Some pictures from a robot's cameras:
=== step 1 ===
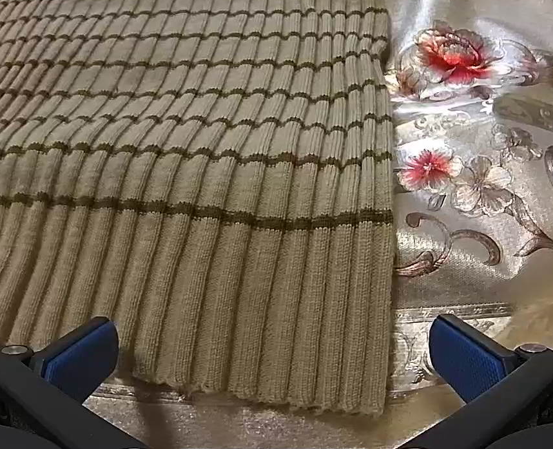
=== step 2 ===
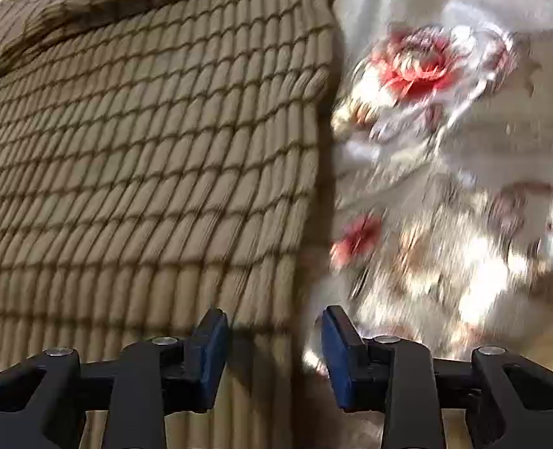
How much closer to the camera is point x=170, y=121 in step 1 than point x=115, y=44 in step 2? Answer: 0.107 m
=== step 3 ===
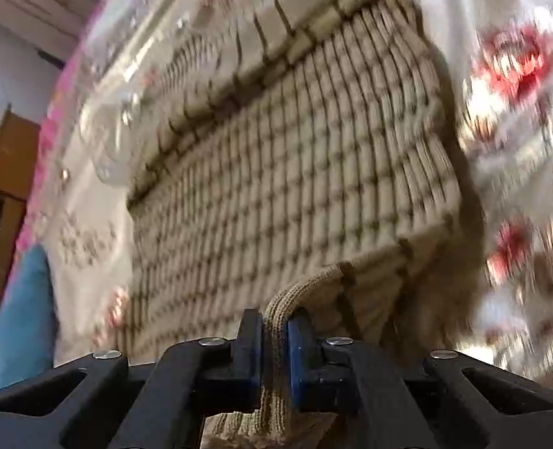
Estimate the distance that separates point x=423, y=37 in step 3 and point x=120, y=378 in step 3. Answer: About 0.237 m
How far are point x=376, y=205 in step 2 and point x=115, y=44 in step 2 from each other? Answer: About 0.237 m
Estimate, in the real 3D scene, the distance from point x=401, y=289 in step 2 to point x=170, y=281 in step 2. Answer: About 0.088 m
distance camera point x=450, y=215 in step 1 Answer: About 0.178 m
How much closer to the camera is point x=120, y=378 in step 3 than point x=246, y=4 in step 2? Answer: 0.196 m
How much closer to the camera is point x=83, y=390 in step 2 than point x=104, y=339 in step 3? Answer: 0.362 m
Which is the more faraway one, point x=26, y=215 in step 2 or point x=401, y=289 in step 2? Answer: Point x=26, y=215 in step 2
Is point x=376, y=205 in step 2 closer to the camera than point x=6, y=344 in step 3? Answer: Yep
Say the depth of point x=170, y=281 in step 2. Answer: About 0.184 m
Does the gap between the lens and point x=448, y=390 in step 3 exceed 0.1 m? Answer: Nope
